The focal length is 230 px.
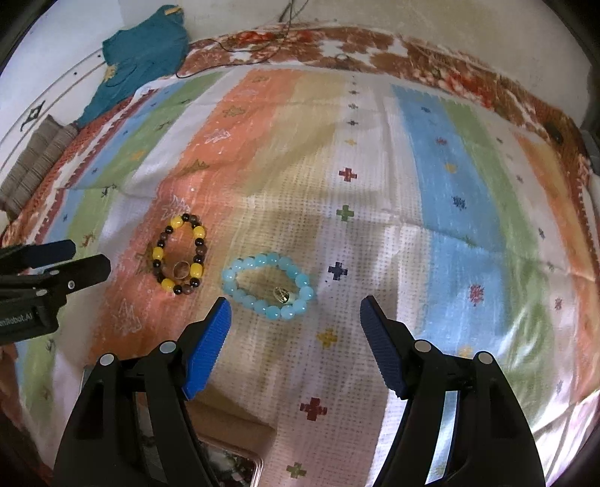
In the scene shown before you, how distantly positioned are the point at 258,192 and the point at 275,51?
0.547 m

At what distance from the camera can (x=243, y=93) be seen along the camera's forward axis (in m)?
0.357

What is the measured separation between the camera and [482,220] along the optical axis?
0.699 ft

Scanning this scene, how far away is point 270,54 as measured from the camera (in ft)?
1.551

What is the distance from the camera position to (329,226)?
0.700 feet

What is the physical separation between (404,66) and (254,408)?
740mm

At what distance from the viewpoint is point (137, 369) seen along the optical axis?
0.202 feet

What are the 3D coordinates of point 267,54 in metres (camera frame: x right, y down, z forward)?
(-0.087, -0.529, 0.474)

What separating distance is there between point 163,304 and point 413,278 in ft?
0.757

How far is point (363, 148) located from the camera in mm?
265

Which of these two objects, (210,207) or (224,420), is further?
(210,207)

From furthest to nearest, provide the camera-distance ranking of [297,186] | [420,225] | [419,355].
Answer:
[297,186] > [420,225] > [419,355]

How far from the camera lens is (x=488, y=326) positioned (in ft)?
0.515

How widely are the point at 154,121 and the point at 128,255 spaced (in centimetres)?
30.9

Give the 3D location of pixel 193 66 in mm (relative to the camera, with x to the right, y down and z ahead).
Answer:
(-324, -547, 493)

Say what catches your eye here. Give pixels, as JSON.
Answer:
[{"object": "gold ring", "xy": [281, 295]}, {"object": "bracelet", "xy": [195, 232]}]

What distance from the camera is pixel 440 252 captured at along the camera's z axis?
190 mm
